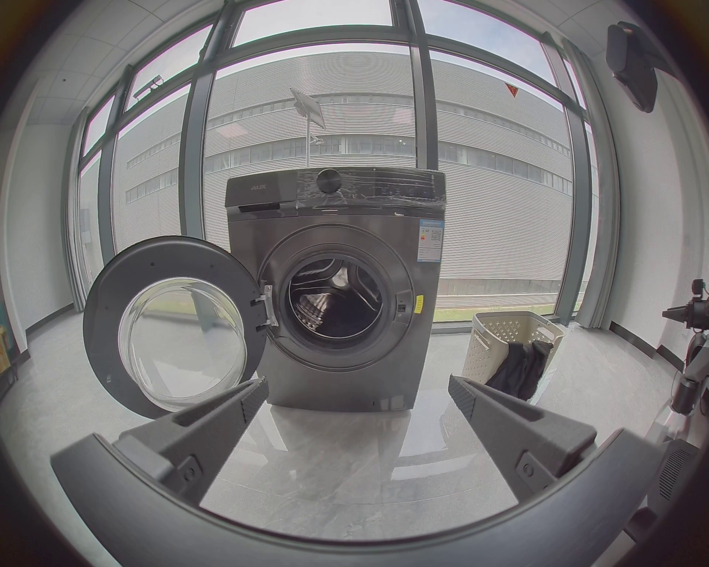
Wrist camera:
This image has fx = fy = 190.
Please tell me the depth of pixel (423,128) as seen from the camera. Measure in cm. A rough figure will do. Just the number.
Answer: 82
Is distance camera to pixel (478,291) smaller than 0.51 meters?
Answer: No
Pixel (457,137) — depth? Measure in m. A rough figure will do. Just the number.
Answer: 0.89
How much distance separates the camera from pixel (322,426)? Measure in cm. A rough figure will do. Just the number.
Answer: 61
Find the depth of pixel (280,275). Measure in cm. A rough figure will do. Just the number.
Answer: 51
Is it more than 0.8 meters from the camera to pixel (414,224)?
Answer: No
